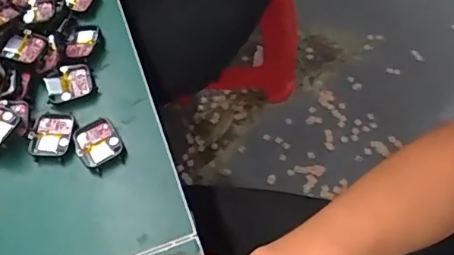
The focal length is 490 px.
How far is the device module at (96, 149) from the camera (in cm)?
44.4
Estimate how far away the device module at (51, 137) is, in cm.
44.9
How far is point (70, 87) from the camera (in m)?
0.470
